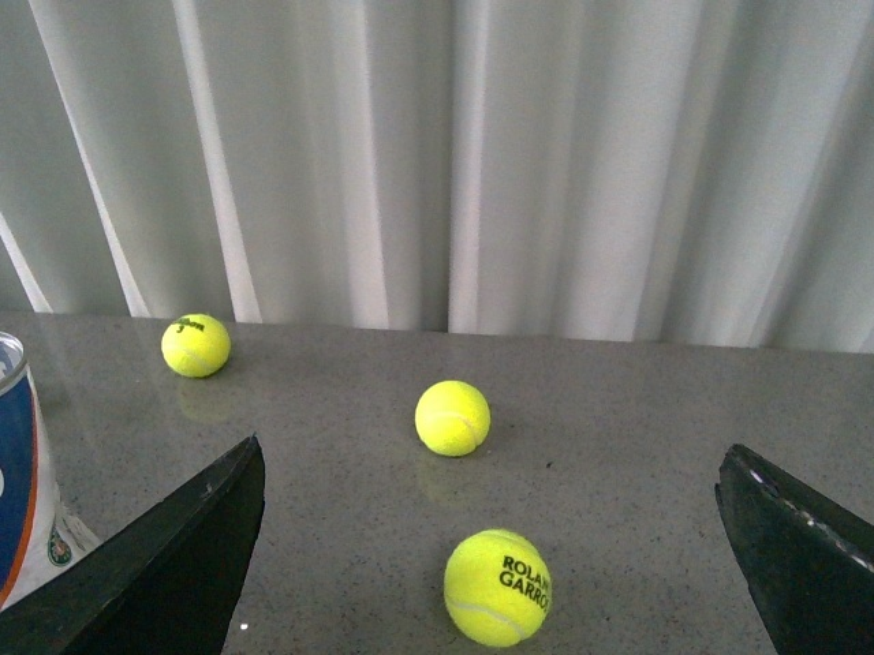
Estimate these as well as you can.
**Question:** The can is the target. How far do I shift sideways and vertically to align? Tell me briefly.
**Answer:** Slide 17.9cm left and 12.5cm down.

